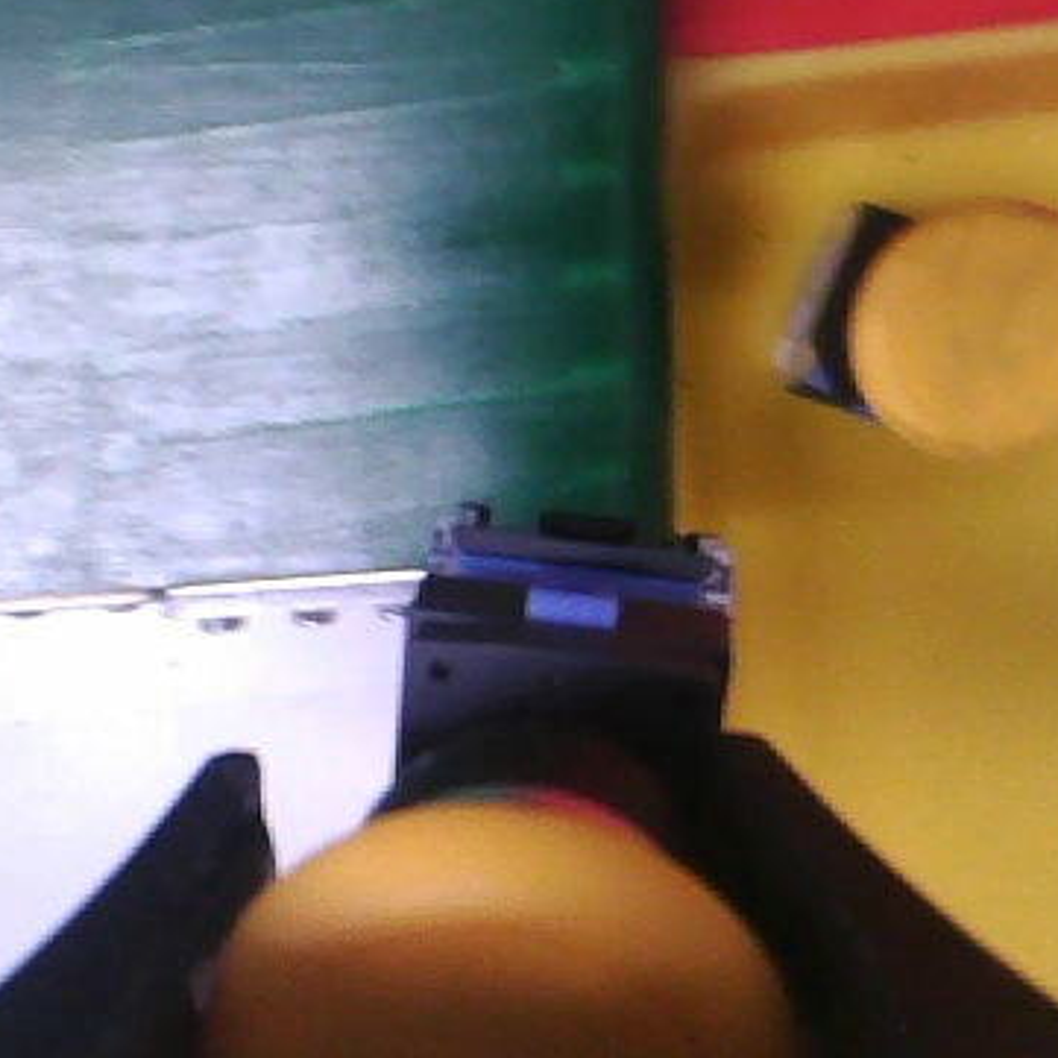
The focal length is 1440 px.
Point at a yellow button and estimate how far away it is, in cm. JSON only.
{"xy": [989, 306], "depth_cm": 20.7}
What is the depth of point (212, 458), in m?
0.22
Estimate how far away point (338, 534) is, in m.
0.22
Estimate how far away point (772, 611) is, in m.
0.29
